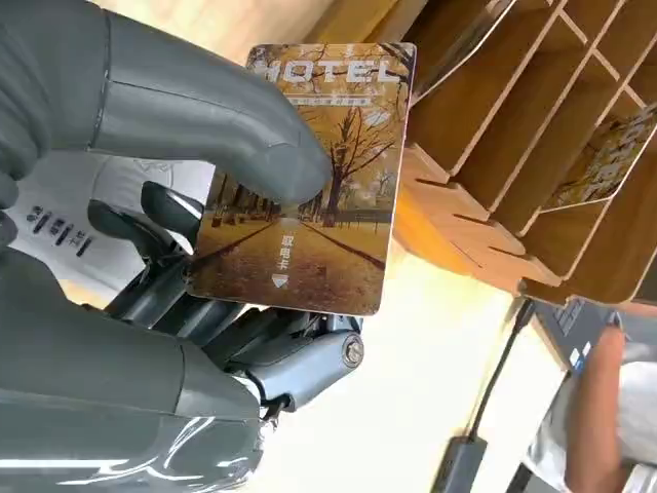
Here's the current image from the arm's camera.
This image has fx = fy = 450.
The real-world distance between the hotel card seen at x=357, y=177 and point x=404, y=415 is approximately 30.4 cm.
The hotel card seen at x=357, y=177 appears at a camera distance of 12.5 cm.
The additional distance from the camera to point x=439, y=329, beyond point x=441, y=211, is 16.0 cm.
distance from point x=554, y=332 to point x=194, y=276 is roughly 49.3 cm
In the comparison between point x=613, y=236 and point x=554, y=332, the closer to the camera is point x=613, y=236.
